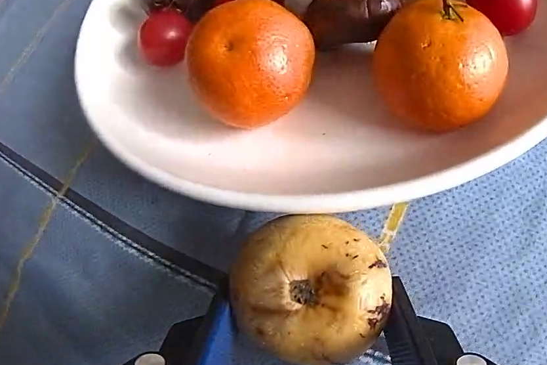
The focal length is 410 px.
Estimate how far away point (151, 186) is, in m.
0.168
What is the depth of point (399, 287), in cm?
10.8
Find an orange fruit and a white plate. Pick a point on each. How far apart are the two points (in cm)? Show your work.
Orange fruit: at (250, 50), depth ≈ 12.3 cm
White plate: at (337, 154), depth ≈ 14.1 cm
Offset across the image ≈ 4.3 cm
Depth offset = 14.1 − 12.3 = 1.8 cm
Distance = √(offset across the image² + depth offset²) = √(4.3² + 1.8²) = 4.7 cm
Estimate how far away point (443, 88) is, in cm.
11.3
